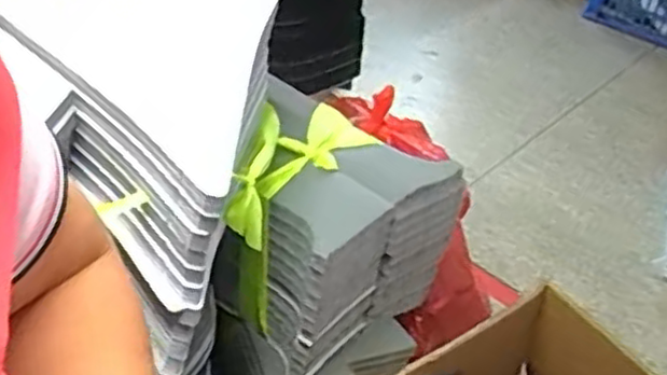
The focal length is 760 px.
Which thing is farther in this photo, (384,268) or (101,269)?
(384,268)

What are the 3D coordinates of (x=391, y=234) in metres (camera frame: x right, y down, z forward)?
(0.066, 0.054, 0.858)

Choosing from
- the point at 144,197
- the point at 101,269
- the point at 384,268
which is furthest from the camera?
the point at 384,268

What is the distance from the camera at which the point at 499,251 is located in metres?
1.541

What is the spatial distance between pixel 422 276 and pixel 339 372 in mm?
163

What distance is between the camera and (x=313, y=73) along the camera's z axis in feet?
3.871

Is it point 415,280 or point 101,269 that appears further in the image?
point 415,280

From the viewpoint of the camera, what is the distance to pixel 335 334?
2.869ft

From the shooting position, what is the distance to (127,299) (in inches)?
13.97

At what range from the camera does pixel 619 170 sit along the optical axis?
179.3 centimetres

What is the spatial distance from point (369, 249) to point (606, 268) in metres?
0.882

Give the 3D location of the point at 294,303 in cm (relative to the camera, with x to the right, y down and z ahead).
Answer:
(-4.5, 13.5, 87.1)

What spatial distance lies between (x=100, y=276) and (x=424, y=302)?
2.401ft

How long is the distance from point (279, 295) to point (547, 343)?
1.039ft

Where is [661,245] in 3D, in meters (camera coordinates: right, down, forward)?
(0.675, 0.120, 1.545)

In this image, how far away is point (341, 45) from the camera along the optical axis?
1163 mm

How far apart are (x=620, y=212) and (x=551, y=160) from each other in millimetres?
221

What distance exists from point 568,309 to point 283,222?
32.2 cm

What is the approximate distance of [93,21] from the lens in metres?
0.779

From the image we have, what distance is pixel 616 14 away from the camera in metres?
2.338

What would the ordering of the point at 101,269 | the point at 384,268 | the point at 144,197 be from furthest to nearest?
the point at 384,268, the point at 144,197, the point at 101,269

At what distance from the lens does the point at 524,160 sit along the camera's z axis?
1.851m
